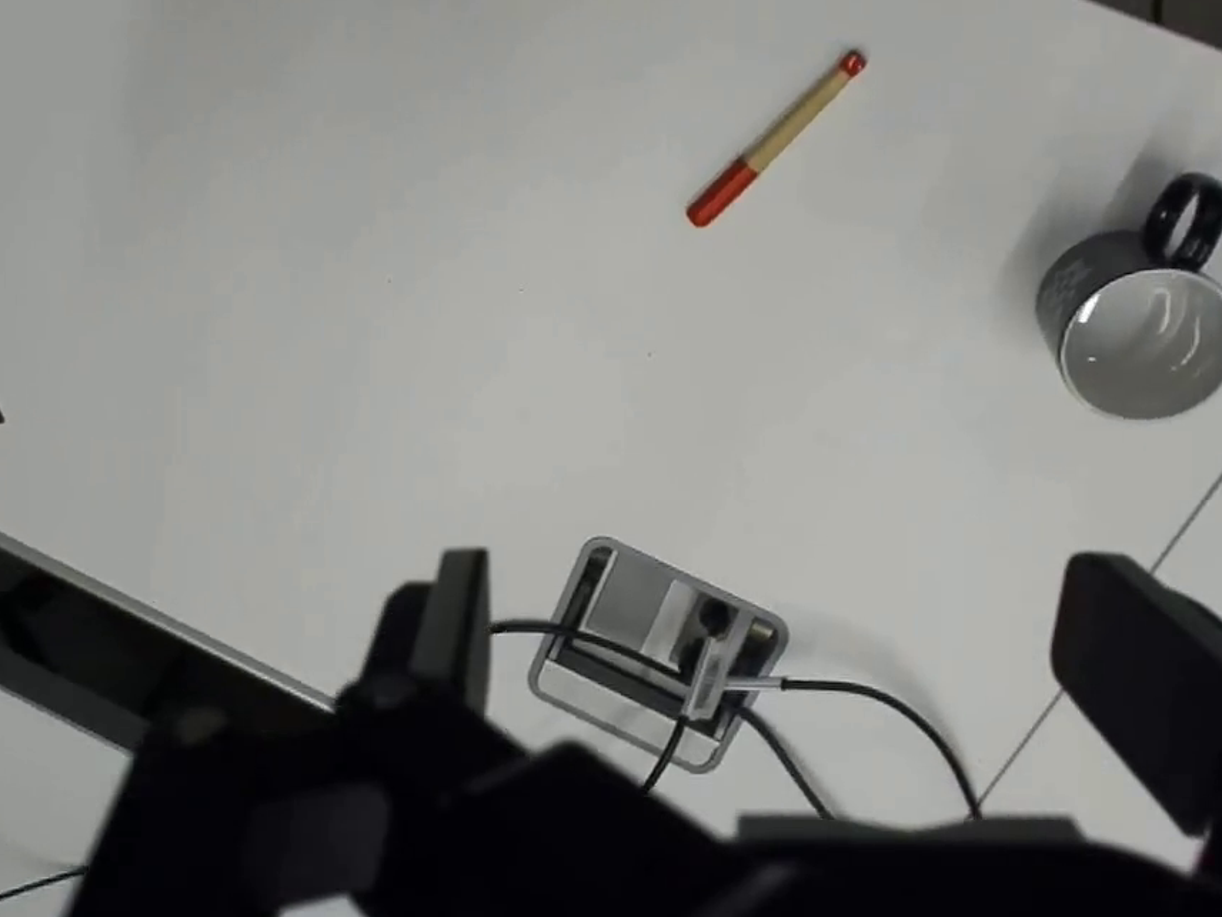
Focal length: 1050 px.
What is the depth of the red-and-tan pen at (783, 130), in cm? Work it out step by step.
True span ≈ 13.6 cm
Edge pixels: (692, 222), (859, 55)
Span in pixels = √((859 - 692)² + (222 - 55)²) = 236 px
Distance from the camera = focal length × true span / span in pixels = 1050 × 13.6 / 236 = 60.5 cm
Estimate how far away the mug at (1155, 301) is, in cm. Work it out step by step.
True span ≈ 10.3 cm
Edge pixels: (1109, 232), (1214, 389)
Span in pixels = √((1214 - 1109)² + (389 - 232)²) = 189 px
Distance from the camera = focal length × true span / span in pixels = 1050 × 10.3 / 189 = 57.2 cm
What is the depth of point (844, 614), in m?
0.753
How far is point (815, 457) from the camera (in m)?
0.714
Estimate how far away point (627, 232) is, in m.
0.688
